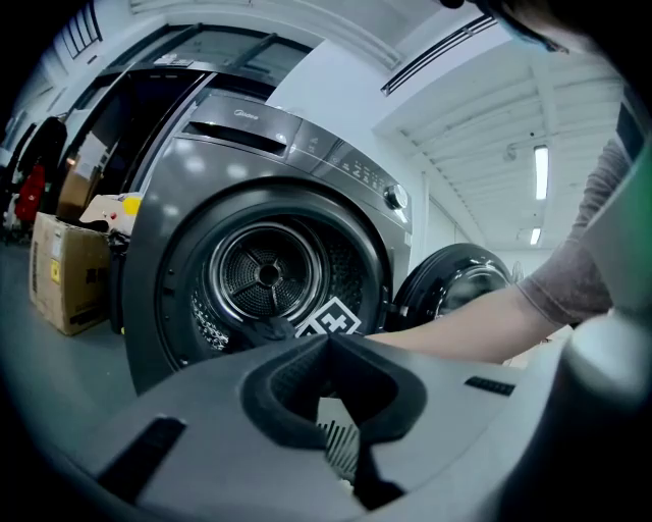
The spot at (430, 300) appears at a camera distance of twelve inches.
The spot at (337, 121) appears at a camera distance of fifty-one inches.
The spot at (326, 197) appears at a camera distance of eleven inches.
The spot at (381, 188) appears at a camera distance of thirteen inches.
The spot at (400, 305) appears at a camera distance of thirteen inches.
